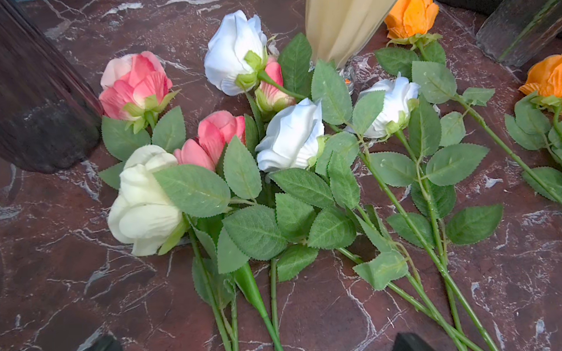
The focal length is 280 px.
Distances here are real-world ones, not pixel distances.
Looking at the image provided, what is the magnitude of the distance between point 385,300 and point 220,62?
0.892 ft

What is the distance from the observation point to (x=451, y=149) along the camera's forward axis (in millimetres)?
294

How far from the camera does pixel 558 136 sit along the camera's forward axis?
14.95 inches

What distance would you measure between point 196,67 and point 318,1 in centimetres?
17.1

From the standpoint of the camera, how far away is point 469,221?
0.29 metres

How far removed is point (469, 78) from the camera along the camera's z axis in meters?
0.43

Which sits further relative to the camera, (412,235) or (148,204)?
(412,235)

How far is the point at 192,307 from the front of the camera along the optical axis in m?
0.24

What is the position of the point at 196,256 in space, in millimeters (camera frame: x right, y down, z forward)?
(-78, 70, 254)

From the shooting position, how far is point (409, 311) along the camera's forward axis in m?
0.28

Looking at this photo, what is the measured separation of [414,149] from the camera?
32.5cm

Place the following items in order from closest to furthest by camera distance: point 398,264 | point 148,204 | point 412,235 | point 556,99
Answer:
point 148,204
point 398,264
point 412,235
point 556,99

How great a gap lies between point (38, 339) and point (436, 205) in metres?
0.39

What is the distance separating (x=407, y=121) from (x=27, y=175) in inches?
15.96

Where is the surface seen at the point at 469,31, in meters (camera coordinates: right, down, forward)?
(0.286, -0.207, 0.469)

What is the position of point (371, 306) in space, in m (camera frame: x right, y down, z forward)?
(0.084, 0.116, 0.272)

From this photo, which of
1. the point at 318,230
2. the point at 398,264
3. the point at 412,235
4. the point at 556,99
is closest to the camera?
the point at 318,230

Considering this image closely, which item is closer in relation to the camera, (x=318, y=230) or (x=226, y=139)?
(x=318, y=230)

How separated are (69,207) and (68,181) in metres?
0.03

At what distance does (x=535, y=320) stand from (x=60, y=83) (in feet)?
1.59

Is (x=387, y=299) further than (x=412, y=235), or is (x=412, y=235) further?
(x=412, y=235)

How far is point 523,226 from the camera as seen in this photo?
0.34 meters

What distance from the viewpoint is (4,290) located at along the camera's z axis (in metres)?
0.23
